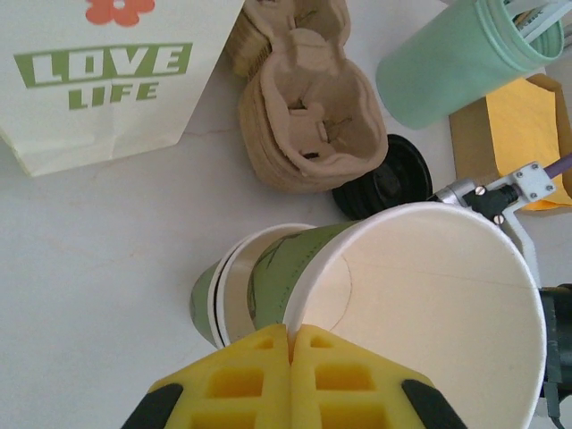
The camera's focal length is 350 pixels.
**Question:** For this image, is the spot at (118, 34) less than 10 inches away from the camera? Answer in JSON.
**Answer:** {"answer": true}

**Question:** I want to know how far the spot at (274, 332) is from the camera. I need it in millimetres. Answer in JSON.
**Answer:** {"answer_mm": 85}

